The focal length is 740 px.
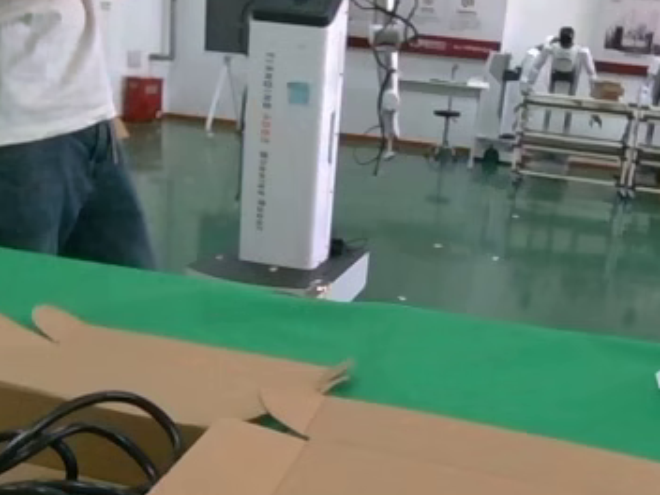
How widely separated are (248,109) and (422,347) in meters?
2.022

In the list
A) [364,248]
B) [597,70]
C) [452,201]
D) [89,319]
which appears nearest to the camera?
[89,319]

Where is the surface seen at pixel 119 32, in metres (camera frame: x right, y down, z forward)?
(-1.812, -1.856, 6.707)

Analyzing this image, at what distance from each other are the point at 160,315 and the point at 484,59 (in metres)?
6.408

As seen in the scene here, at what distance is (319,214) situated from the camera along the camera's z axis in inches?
104.53

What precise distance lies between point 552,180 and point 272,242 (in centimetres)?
431.5

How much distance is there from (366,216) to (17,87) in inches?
144.34

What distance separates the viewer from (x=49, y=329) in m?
0.688

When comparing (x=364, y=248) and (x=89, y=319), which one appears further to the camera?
(x=364, y=248)

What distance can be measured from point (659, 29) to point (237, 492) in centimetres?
696.9

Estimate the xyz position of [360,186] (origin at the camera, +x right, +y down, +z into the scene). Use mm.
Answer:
(243, -453, 5582)

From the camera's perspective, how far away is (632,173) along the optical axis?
6.163 m

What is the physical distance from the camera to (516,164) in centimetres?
608.5

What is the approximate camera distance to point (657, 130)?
6183 millimetres

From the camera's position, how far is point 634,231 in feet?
16.023

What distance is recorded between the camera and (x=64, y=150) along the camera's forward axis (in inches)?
47.33

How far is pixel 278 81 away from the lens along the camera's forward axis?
2.559 metres

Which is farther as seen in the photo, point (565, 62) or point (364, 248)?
point (565, 62)

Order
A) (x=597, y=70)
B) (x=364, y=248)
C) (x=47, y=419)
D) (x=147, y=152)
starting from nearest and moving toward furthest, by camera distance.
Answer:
(x=47, y=419) < (x=364, y=248) < (x=147, y=152) < (x=597, y=70)

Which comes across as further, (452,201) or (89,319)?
(452,201)

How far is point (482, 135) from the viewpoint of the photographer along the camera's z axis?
263.35 inches

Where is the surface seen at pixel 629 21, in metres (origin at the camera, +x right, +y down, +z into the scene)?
(2.662, -2.016, 6.386)

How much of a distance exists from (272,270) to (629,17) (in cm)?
517.5
